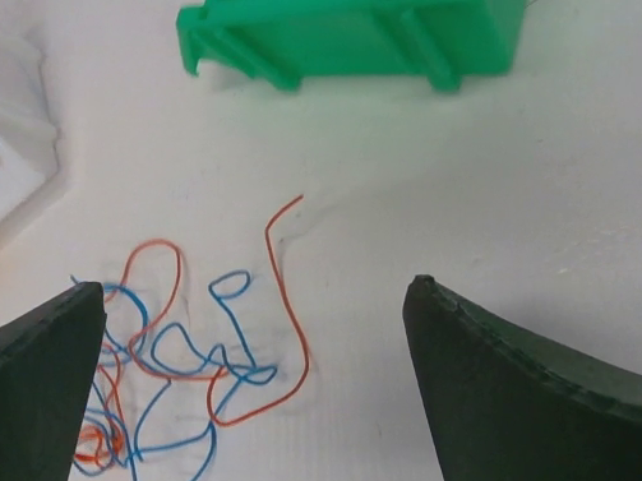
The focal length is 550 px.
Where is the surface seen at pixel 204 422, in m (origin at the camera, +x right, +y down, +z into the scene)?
(-0.062, 0.097, 0.290)

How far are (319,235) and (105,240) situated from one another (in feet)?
0.542

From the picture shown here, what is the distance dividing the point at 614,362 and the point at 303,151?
17.1 centimetres

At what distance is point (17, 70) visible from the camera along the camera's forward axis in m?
0.415

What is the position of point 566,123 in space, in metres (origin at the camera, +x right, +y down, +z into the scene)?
(0.100, -0.049, 0.238)

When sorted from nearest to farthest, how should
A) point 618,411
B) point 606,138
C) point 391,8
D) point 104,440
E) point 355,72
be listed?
point 618,411 < point 391,8 < point 606,138 < point 355,72 < point 104,440

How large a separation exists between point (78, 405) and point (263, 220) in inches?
7.33

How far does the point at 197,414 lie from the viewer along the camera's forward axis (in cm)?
29.4

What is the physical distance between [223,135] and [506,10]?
0.171 meters

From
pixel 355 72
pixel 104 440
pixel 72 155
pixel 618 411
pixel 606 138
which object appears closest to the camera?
pixel 618 411

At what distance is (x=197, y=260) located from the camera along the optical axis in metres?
0.317

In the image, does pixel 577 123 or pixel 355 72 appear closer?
pixel 577 123

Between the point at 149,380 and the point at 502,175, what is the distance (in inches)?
8.64

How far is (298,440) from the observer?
0.263 metres

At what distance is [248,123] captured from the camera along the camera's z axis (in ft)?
1.055

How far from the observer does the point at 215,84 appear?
34.3 centimetres

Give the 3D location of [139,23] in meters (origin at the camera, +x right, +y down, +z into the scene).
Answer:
(-0.137, -0.164, 0.398)

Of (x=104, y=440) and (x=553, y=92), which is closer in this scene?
(x=553, y=92)

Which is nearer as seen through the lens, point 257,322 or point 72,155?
point 257,322

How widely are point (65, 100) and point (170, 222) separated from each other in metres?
0.176

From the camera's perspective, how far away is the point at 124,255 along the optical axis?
13.68 inches

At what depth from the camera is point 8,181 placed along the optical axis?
0.366 m

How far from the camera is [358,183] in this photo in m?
0.278
